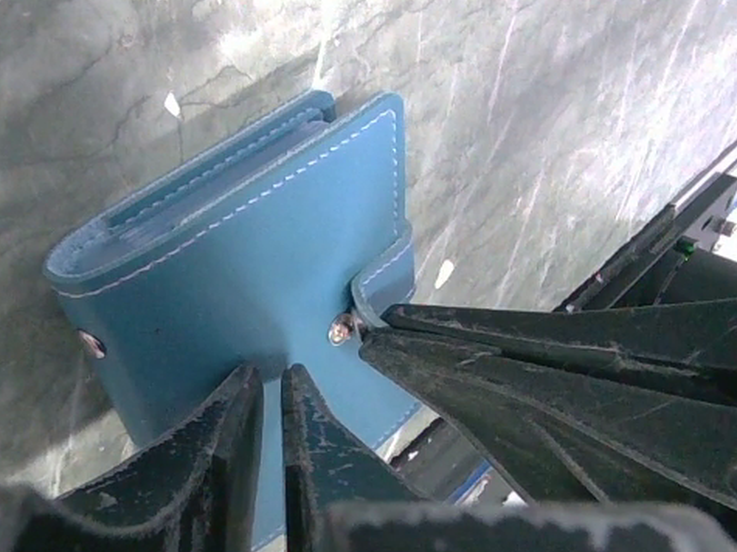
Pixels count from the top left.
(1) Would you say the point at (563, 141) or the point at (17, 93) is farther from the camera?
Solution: The point at (563, 141), I'd say.
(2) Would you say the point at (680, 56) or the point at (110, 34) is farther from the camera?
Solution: The point at (680, 56), I'd say.
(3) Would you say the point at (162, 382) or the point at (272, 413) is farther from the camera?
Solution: The point at (272, 413), I'd say.
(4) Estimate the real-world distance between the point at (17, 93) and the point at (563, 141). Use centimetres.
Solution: Estimated: 20.1 cm.
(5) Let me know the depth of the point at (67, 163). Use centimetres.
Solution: Roughly 10.9 cm.
